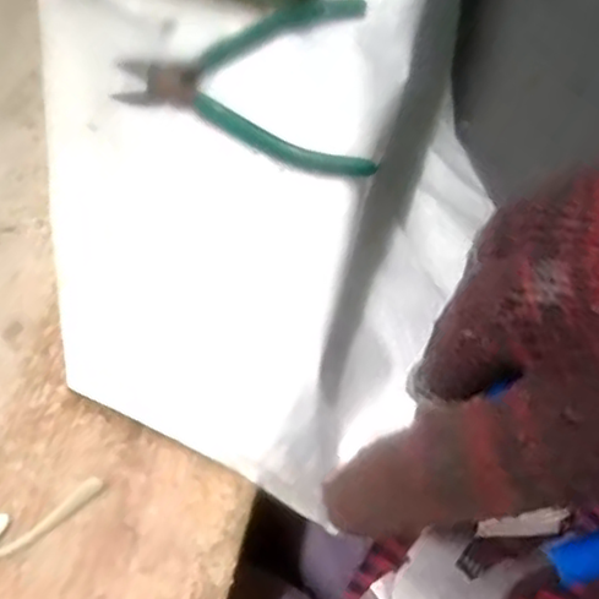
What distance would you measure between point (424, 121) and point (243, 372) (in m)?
0.423

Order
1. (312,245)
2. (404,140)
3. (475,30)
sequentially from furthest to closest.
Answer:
(475,30), (404,140), (312,245)

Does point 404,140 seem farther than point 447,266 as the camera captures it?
Yes

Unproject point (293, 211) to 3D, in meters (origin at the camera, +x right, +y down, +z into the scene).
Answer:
(-0.003, -0.040, 0.371)

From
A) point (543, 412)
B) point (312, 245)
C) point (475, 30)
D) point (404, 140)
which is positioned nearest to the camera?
point (543, 412)

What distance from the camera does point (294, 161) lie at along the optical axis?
372 mm

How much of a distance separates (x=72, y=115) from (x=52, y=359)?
0.363ft

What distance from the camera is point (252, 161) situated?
37.6 centimetres

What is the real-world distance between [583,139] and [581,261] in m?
1.459

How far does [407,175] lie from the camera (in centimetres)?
62.8

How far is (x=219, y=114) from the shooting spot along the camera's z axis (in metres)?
0.375

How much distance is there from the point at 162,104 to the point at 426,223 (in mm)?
267

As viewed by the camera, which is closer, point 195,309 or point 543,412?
point 543,412

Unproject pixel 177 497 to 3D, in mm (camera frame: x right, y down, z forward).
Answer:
(-49, 79, 324)

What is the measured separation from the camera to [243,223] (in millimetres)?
367

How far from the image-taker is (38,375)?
1.124 ft

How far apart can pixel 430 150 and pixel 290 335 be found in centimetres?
37.0

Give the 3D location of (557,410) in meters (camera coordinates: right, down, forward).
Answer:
(0.053, 0.023, 0.166)

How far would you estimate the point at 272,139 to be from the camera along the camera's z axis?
37.0 centimetres

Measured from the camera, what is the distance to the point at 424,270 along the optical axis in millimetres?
538

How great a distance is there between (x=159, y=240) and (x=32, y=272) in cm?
5.9

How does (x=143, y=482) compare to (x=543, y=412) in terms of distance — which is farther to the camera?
(x=143, y=482)

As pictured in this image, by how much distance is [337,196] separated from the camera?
0.373 meters
